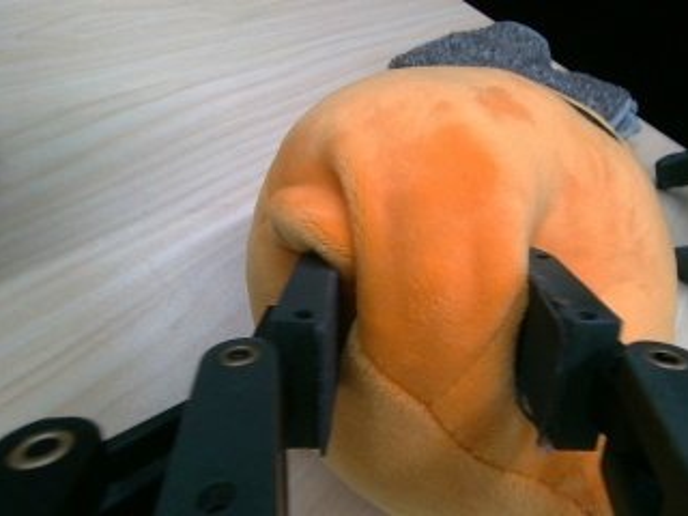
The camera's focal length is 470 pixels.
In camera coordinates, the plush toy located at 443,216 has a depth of 0.084 m.
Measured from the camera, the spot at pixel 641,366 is 0.061 m away.
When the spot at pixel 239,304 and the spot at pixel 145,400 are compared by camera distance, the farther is the spot at pixel 239,304.
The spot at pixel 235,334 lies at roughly 0.166 m from the camera.
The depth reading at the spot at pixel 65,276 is 0.165 m.
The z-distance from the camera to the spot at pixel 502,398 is 0.085 m.
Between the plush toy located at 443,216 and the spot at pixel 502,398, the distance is 0.036 m.
